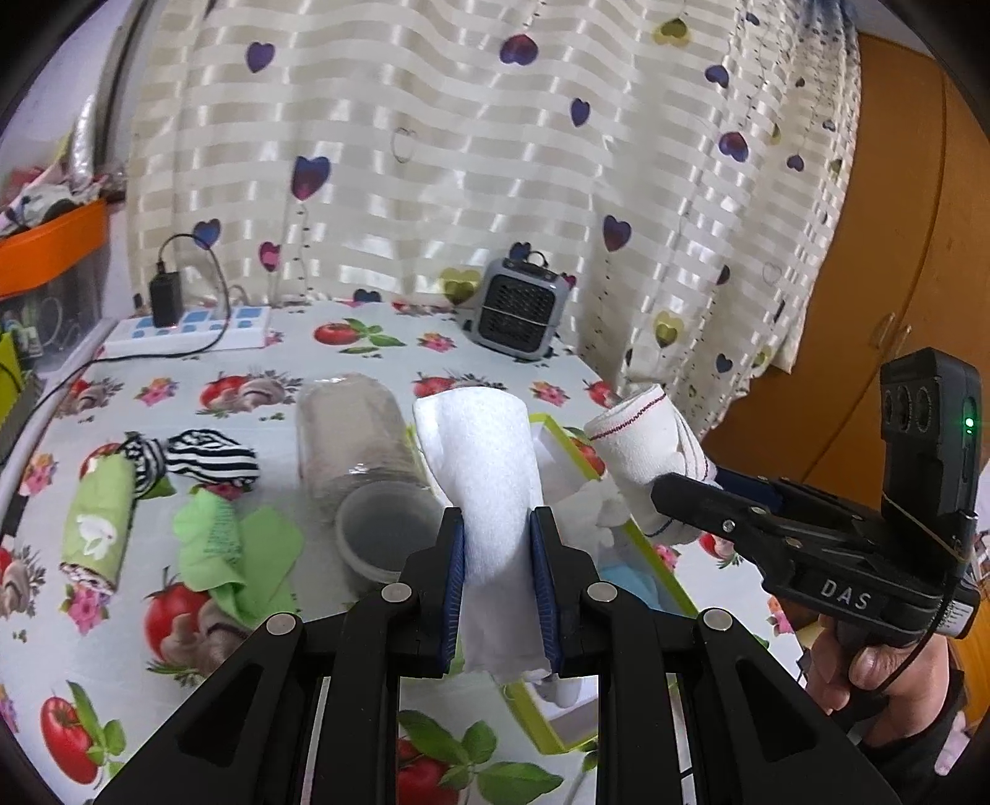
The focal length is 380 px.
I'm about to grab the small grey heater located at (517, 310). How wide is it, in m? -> 0.121 metres
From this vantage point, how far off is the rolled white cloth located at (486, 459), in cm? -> 12.1 centimetres
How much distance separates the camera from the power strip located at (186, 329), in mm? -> 362 millimetres
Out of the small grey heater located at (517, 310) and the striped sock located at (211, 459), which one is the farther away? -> the small grey heater
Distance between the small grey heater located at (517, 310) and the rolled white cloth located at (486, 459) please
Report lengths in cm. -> 42.5 centimetres
